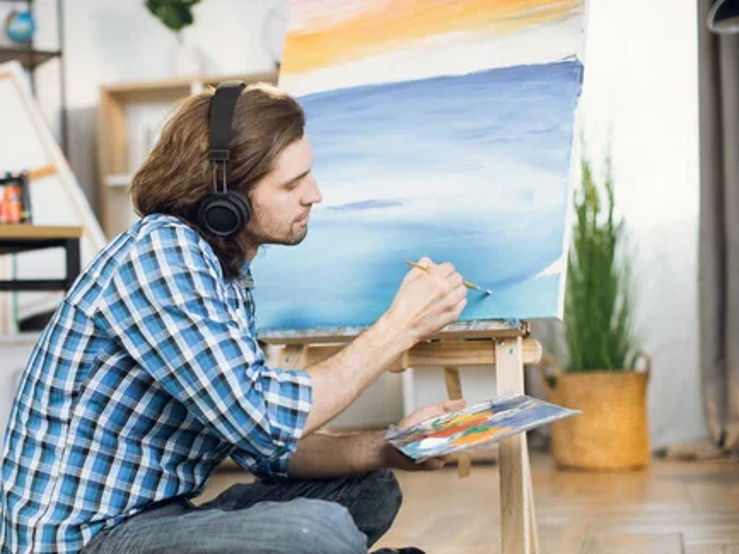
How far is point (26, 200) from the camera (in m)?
3.344
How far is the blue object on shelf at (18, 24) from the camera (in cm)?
472.3
